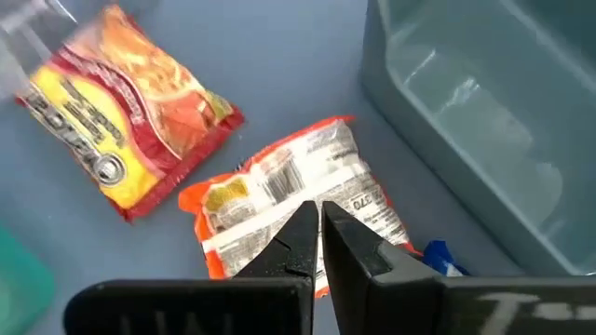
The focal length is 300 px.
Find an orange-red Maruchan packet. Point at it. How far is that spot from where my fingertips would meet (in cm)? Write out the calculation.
Where the fingertips would meet: pixel (325, 217), depth ~ 10.9 cm
Orange-red Maruchan packet: pixel (115, 98), depth ~ 21.1 cm
Ahead = object depth - fingertip depth = 21.1 - 10.9 = 10.2 cm
Right of the fingertips ~ -13.7 cm
Down from the fingertips ~ -6.6 cm
Straight-line distance = sqrt(ahead**2 + right**2 + down**2) = sqrt(10.2**2 + (-13.7)**2 + (-6.6)**2) = 18.3 cm
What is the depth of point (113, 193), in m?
0.209
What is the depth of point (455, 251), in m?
0.227
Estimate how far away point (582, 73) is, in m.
0.244
